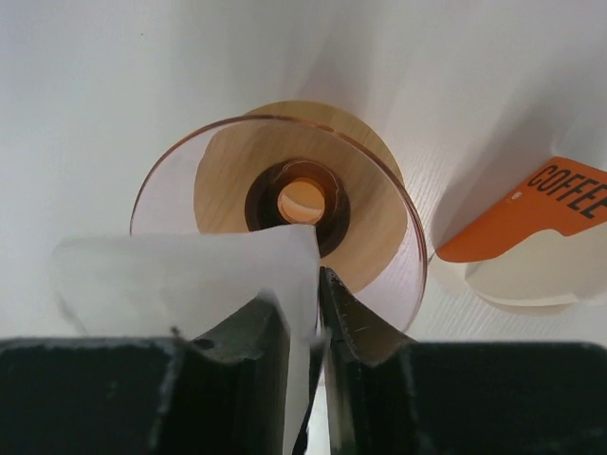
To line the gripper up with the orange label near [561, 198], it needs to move 18 centimetres right.
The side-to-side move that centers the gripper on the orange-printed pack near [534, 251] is 18 centimetres right.
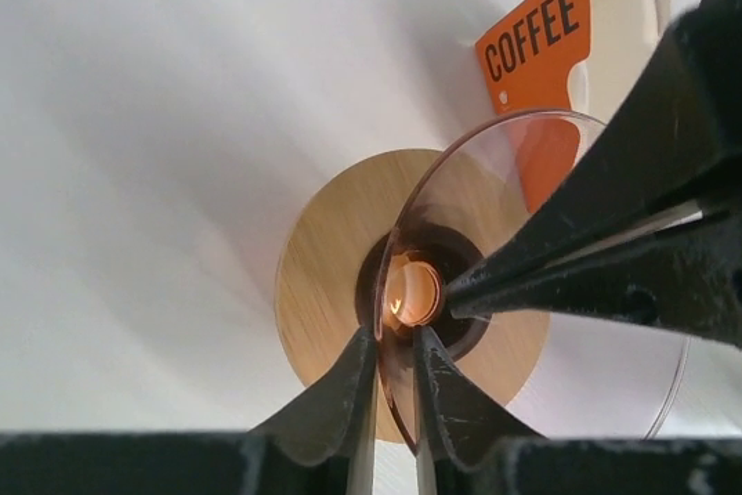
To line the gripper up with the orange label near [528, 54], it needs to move 8 centimetres right.
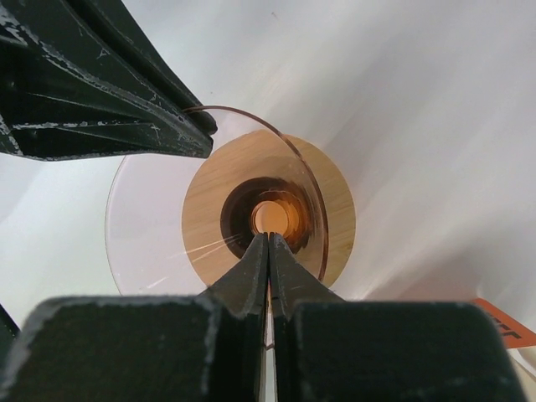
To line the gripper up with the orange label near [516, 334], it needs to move 15 centimetres right.
